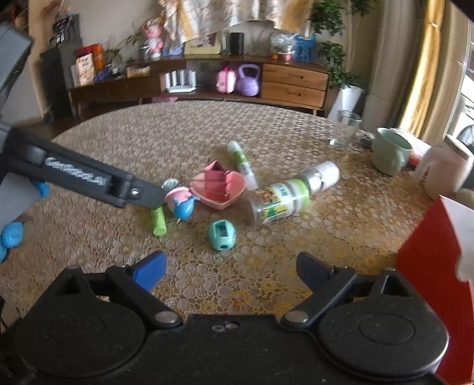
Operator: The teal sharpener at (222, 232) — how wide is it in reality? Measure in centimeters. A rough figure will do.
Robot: Around 3 cm, I'd say.
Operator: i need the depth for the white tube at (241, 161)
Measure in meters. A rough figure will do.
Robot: The white tube at (241, 161) sits about 0.35 m away.
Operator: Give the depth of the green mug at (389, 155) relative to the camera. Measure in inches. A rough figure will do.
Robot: About 13 in.
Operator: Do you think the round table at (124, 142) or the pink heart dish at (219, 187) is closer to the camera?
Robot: The pink heart dish is the nearer one.
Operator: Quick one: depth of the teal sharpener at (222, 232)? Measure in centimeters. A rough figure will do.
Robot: Approximately 25 cm.
